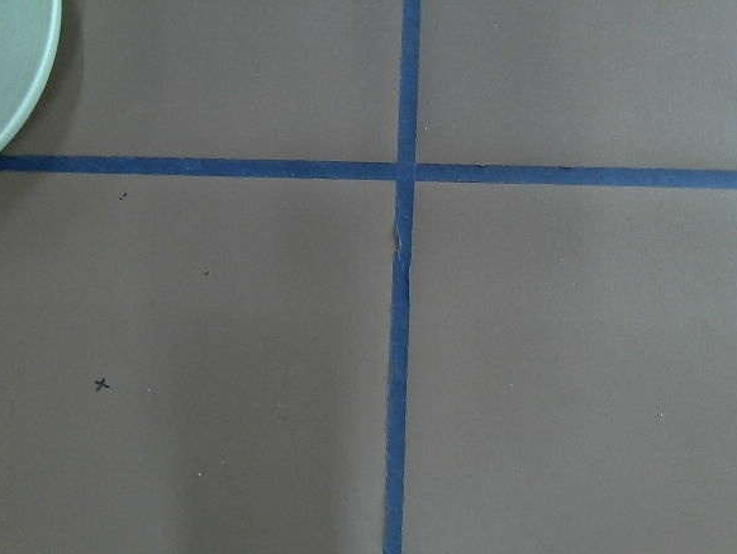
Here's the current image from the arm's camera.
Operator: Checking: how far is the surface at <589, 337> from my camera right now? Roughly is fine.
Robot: Depth: 0.32 m.
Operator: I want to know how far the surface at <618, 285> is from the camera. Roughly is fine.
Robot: Roughly 0.32 m from the viewpoint.
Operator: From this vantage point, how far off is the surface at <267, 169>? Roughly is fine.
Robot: I'd say 0.33 m.
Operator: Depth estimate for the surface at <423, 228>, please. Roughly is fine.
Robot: It's roughly 0.33 m from the lens.
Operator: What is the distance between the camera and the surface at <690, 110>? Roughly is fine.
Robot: It's roughly 0.32 m from the lens.
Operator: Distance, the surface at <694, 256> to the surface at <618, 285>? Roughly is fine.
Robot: Somewhere around 0.04 m.
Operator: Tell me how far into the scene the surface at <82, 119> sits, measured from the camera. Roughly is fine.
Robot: About 0.34 m.
